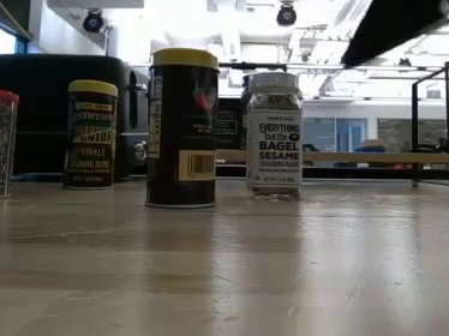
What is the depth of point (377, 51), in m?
0.27
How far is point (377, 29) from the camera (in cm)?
26.3
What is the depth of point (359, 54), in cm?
27.7
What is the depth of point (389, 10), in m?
0.26
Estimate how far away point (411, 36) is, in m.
0.25
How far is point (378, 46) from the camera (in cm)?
26.6
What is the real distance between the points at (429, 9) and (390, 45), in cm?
3.9
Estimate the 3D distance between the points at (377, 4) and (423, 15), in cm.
3.0
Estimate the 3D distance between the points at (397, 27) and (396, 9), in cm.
1.2
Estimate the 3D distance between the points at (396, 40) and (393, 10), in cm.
2.0
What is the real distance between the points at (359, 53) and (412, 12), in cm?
4.4
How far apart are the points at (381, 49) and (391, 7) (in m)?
0.03
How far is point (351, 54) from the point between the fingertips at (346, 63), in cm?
1.2
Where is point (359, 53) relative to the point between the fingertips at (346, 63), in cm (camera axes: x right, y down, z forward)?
0.6, -0.5, -1.5
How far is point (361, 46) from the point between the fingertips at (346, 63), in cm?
2.1
